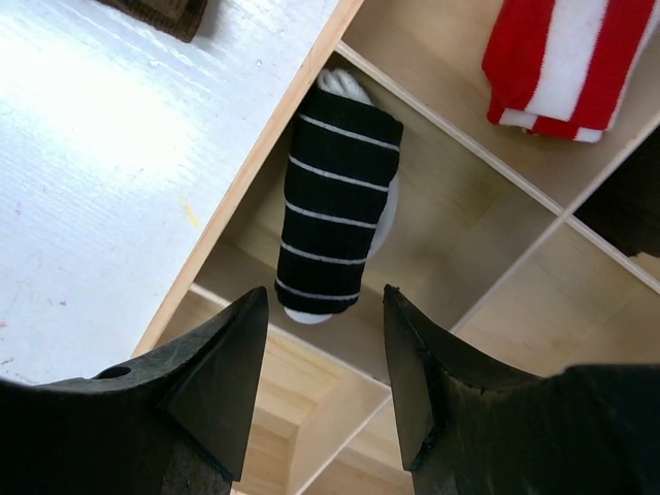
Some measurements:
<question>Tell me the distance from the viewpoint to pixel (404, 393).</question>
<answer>Close to 4 in.</answer>
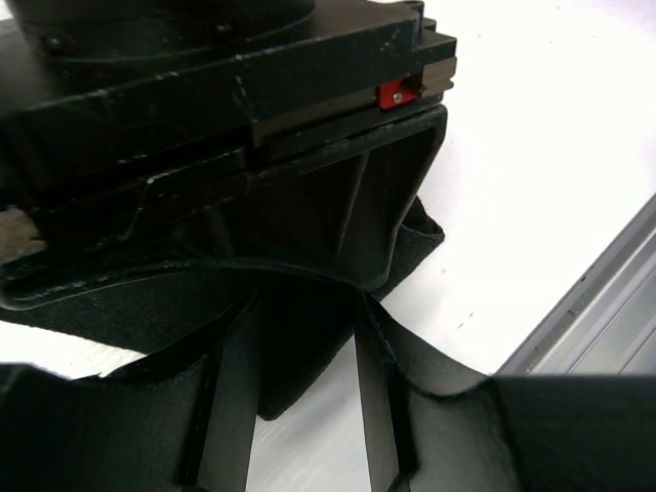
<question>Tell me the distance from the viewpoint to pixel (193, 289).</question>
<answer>Close to 6 in.</answer>
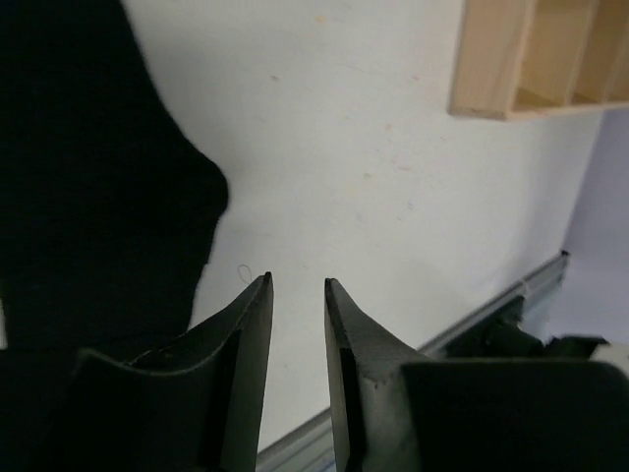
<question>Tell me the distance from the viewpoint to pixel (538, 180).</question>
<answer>Close to 20 in.</answer>
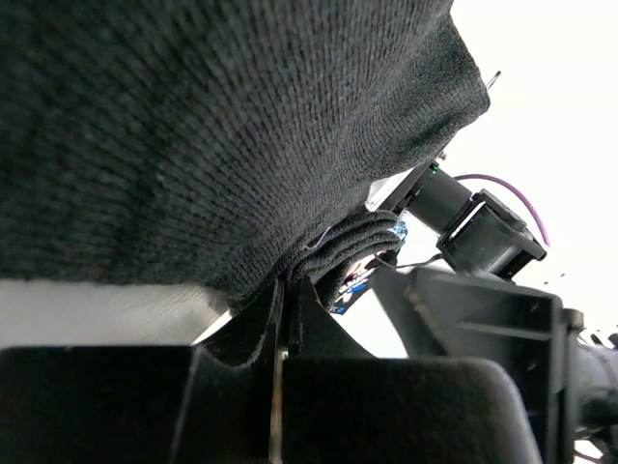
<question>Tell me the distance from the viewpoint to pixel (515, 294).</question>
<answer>Close to 8 in.</answer>
